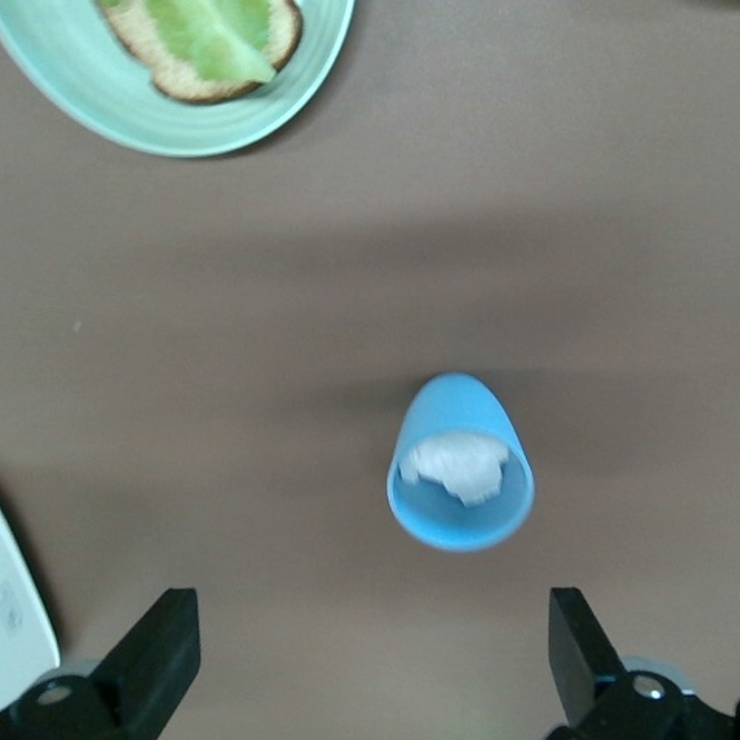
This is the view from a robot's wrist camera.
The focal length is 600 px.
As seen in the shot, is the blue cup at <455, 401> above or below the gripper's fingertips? above
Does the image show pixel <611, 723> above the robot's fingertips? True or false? false
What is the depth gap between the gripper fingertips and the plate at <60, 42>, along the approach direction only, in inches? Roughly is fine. 7
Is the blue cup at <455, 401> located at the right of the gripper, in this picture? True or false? true
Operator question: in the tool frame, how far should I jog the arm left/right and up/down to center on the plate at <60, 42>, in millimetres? 184 to the left, then 231 up
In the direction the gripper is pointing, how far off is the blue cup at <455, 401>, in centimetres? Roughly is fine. 20
